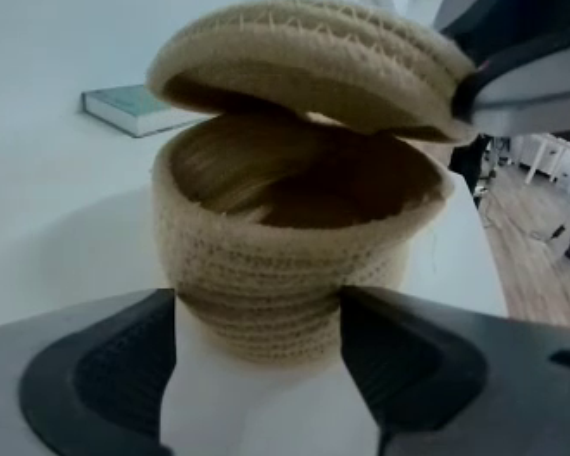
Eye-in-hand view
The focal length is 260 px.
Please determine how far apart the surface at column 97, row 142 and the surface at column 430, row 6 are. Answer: 519 centimeters
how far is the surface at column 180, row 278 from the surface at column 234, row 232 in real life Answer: 5 centimeters
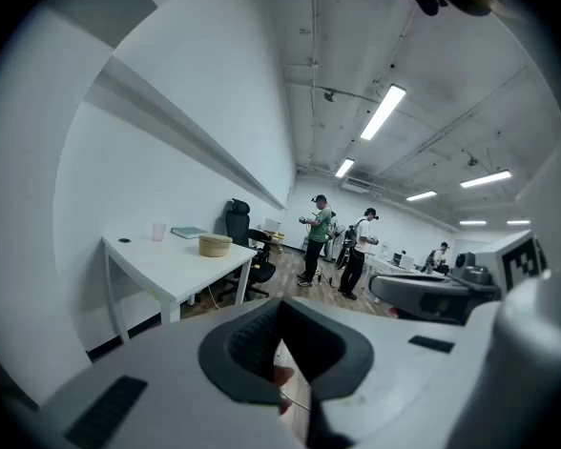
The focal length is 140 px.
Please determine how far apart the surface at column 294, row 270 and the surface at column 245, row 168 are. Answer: 262 centimeters
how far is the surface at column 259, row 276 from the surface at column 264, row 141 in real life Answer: 171 centimeters
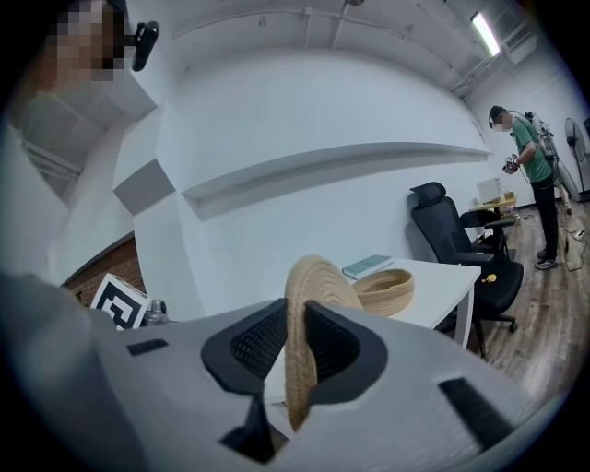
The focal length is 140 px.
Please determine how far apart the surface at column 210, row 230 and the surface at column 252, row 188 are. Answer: 37 centimeters
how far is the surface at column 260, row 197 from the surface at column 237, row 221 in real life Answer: 20 centimeters
